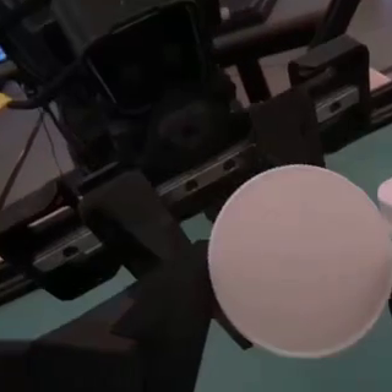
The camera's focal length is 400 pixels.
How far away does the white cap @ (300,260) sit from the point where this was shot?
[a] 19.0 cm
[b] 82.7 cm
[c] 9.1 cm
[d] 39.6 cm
c

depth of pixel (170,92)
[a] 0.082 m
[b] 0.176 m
b

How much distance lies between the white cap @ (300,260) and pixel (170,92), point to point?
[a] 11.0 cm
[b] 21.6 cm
a

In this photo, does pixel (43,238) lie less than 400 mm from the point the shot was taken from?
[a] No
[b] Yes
b

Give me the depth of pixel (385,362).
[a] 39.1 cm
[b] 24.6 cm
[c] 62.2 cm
b

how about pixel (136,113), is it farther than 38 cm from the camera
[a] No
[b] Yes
a

